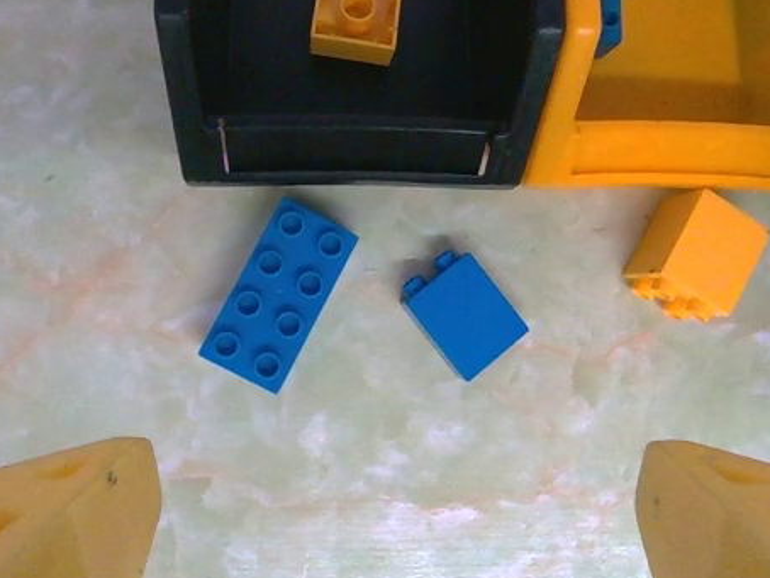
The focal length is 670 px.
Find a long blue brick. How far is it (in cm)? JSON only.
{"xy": [277, 294], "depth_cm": 23.9}
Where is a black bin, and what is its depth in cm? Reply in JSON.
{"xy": [187, 21], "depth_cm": 18.9}
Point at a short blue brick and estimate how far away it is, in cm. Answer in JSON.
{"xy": [463, 314], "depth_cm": 25.2}
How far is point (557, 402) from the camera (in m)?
0.27
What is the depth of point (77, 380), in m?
0.25
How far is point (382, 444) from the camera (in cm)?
25.7
